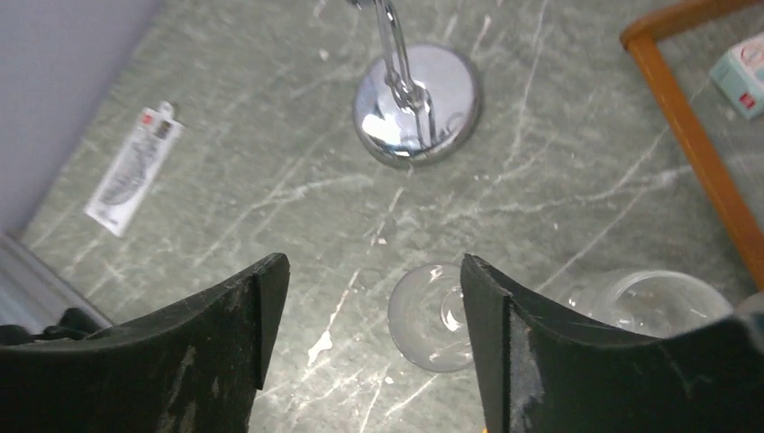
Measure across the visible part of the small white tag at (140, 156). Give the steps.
True size ≈ 19.4 cm
Edges: (101, 225), (171, 105)
Size in pixels = √((171 − 101)² + (225 − 105)²) = 139 px
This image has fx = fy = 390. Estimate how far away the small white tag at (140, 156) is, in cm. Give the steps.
Depth = focal length × true size ÷ size in pixels = 390 × 19.4 ÷ 139 = 54.4 cm
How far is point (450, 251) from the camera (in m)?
0.40
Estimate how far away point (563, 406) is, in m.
0.06
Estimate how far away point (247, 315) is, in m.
0.10
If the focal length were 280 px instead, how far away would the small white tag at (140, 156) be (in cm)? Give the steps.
Depth = focal length × true size ÷ size in pixels = 280 × 19.4 ÷ 139 = 39.1 cm
